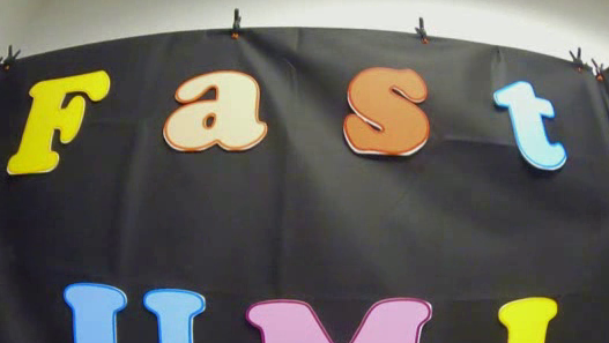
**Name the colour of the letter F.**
Yellow

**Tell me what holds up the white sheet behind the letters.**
The sheet is black, not white; small dark clips hold its top edge.

**Which sits in front relative to the camera, the point at <539, 21> or the point at <547, 113>?**
point at <547, 113>

**From where this photo was taken, how far away is the point at <170, 83>? [mm] Just the number.**
836

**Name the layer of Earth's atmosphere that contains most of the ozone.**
The stratosphere

**Find the depth of the point at <305, 99>. [mm] Just the number.**
810

**Along the viewing direction, how far away is the black cloth wall seen at <305, 235>? [mm] Just the number.**
688

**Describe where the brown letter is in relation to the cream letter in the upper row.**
The brown letter is to the right of the cream letter.

